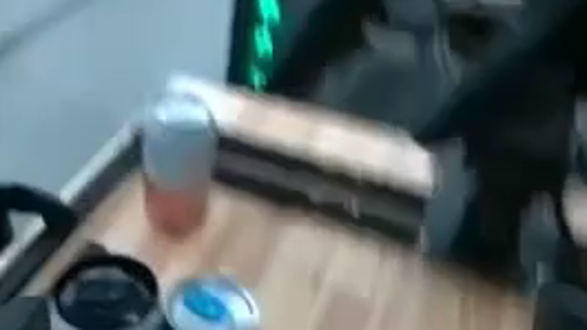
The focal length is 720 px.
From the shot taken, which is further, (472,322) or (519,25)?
(472,322)

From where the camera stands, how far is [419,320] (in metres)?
0.647

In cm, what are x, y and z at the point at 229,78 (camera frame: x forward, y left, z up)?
(248.8, 22.9, 29.6)

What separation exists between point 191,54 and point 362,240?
2272 mm

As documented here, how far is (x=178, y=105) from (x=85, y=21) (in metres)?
2.568

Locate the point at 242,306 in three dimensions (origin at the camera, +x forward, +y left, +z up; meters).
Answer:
(0.386, 0.029, -0.077)

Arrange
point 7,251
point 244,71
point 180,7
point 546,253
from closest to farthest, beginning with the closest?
point 7,251 < point 546,253 < point 244,71 < point 180,7

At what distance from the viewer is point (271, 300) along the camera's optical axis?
0.641 meters

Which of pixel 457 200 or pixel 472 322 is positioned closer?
pixel 472 322

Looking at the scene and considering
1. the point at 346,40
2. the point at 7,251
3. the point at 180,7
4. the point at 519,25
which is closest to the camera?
the point at 519,25

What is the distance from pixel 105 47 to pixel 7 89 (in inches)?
19.15

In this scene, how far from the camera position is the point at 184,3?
128.83 inches

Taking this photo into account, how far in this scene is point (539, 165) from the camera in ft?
2.058

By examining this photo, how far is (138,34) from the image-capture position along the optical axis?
297.9 cm

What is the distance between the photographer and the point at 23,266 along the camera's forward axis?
0.611 m

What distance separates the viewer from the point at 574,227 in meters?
0.765

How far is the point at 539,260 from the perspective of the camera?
0.688 m

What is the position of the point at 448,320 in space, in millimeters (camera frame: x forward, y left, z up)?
(652, -135, -139)

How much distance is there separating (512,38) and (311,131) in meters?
0.588

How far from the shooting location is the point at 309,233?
0.720m

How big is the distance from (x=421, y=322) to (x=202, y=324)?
0.323 meters

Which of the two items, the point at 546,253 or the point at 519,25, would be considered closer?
the point at 519,25

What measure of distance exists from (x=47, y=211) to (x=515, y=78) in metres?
0.493
